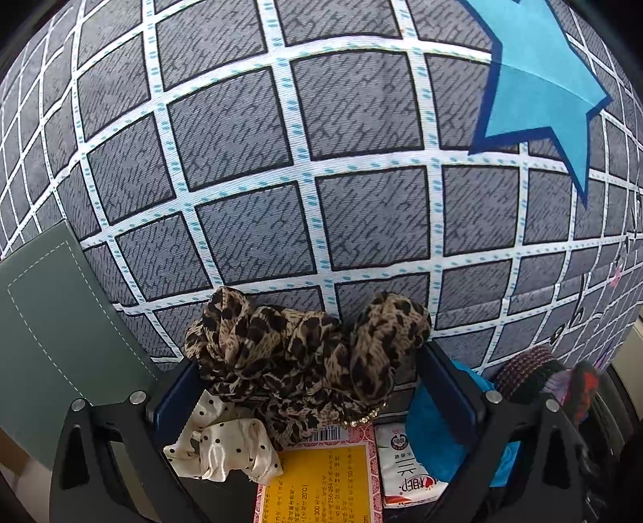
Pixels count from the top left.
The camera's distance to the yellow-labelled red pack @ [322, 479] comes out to 10.8 cm.
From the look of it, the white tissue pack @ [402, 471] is 10.7 cm from the camera.
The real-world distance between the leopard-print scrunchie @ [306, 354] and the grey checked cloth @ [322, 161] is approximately 6.3 cm.
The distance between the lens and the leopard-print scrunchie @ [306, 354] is 8.4 cm.
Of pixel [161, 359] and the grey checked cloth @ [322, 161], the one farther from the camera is pixel [161, 359].
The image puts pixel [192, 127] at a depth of 5.4 cm.
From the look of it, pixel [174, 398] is 6.6 cm from the camera.
